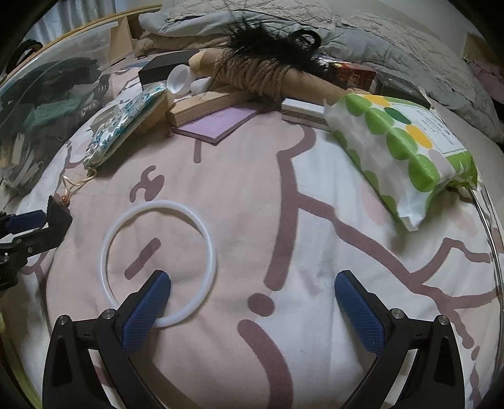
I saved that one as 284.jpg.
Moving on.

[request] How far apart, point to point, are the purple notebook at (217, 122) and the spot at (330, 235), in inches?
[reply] 6.0 inches
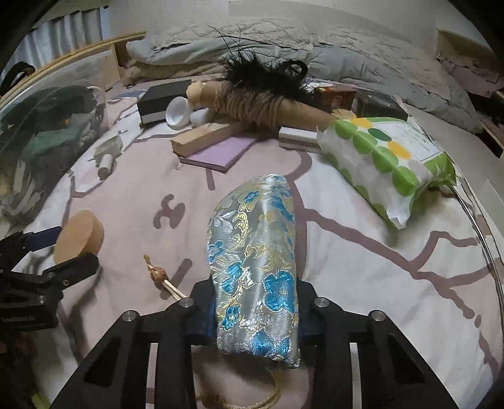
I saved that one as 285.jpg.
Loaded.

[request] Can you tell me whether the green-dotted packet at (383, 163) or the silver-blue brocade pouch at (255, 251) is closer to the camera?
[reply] The silver-blue brocade pouch
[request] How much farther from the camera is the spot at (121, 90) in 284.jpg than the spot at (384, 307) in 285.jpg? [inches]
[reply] 8.7 inches
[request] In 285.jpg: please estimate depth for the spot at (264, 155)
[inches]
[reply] 8.3 inches
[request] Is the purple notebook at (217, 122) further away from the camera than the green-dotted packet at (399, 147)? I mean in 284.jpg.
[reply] Yes
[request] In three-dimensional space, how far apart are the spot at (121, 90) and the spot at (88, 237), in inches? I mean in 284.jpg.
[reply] 17.3 inches
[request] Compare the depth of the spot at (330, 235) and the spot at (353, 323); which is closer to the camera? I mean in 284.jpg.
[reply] The spot at (353, 323)
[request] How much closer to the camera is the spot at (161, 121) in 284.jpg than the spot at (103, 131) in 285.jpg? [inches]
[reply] 5.3 inches
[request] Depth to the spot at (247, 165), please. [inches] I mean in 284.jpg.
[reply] 5.7 inches
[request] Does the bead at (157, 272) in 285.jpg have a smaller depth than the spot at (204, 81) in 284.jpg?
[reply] Yes
